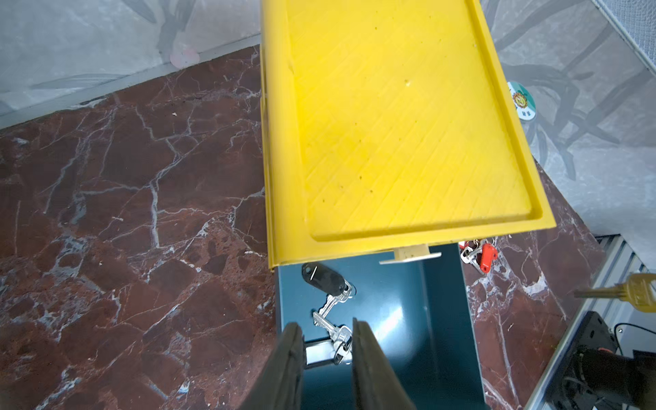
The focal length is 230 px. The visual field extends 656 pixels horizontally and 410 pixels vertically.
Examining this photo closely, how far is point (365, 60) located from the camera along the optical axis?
0.494 ft

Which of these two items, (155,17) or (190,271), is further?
(155,17)

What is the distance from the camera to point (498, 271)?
0.413m

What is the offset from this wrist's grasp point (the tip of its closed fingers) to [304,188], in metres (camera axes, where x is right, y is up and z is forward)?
(-0.011, 0.058, 0.020)

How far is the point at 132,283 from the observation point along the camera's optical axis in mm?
270

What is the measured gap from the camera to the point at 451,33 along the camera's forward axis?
7.22 inches

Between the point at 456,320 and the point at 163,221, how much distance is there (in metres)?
0.360

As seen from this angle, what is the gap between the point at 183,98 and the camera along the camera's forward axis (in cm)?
34.1

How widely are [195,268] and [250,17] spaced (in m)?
0.395

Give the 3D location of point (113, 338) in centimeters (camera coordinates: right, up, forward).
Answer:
(-23.5, -13.9, 25.3)

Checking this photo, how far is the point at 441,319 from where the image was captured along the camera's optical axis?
0.258m

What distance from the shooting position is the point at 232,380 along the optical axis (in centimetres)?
27.1

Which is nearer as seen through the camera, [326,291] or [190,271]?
[326,291]

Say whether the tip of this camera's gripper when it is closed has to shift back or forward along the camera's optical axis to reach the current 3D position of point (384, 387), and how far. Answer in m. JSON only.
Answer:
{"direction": "back", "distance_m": 0.034}

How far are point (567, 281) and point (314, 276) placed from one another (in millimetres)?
532

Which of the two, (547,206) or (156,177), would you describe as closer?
(547,206)

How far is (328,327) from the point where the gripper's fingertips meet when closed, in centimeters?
15.9

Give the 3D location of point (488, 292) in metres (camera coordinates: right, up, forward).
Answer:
(0.279, -0.143, 0.396)

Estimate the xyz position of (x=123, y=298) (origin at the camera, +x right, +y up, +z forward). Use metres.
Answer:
(-0.233, -0.102, 0.264)

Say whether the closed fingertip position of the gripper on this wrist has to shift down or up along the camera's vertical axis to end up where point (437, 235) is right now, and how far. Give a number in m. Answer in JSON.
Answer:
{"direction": "up", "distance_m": 0.034}

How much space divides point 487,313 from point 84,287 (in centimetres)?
56.3

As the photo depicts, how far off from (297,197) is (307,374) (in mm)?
199

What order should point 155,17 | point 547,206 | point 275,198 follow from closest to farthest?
point 275,198 < point 547,206 < point 155,17

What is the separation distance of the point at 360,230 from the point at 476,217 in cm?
7.9

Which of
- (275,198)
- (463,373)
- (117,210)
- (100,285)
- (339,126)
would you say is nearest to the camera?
(275,198)

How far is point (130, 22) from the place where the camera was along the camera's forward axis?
0.302 m

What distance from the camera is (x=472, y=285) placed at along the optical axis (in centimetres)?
39.1
